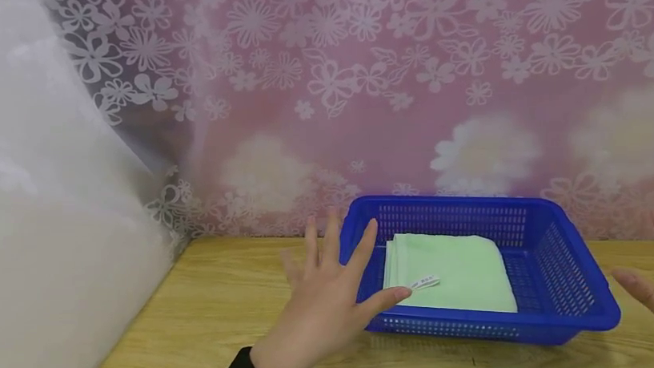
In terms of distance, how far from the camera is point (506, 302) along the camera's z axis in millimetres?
524

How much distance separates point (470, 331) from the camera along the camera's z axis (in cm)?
50.8

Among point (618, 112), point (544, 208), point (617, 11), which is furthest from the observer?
point (544, 208)

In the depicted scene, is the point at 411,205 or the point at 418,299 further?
the point at 411,205

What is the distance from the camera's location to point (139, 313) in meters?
0.660

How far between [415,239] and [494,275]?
137 mm

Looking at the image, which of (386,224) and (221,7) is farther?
(386,224)

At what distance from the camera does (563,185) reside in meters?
0.611

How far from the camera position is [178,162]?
68.7 cm

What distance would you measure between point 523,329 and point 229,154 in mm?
536

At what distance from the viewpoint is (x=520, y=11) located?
0.471m

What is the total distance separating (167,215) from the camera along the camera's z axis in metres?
0.750

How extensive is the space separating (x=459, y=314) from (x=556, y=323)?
11.2cm

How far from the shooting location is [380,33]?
19.65 inches

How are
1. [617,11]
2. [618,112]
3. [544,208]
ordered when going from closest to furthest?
1. [617,11]
2. [618,112]
3. [544,208]

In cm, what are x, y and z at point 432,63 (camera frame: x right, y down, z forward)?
(14.9, -18.8, 52.5)

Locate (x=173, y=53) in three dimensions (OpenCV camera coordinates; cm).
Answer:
(-21.8, -20.6, 55.3)

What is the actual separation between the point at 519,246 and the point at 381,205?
25.6 cm

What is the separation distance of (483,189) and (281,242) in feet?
1.312

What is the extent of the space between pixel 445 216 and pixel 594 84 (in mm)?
320

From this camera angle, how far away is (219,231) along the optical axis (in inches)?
31.85

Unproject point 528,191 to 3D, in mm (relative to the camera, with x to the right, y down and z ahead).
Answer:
(346, 14, 644)

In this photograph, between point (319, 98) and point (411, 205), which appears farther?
point (411, 205)
